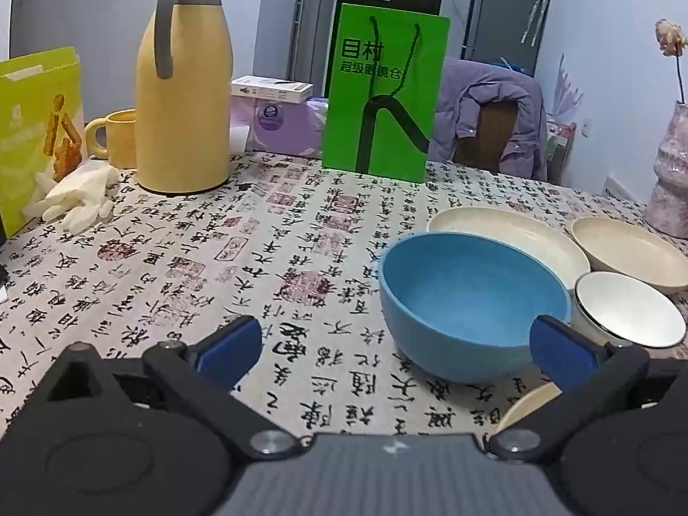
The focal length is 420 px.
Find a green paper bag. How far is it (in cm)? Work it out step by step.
Pixel: (387, 65)
Endpoints: (330, 83), (436, 100)
Size in the image = sqrt((436 - 330)**2 + (100 - 83)**2) = 107 px
Real size ~ 17.3 cm
Depth = focal length * real size / size in the image = 420 * 17.3 / 107 = 67.9 cm
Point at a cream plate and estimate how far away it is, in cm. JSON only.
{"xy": [616, 245], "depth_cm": 58.8}
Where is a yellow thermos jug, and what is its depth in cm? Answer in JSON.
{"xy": [184, 70], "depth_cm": 45.5}
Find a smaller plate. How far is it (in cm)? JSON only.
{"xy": [534, 238], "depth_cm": 54.7}
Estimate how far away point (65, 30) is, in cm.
251.5
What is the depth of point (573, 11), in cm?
228.6
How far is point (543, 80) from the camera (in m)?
2.76
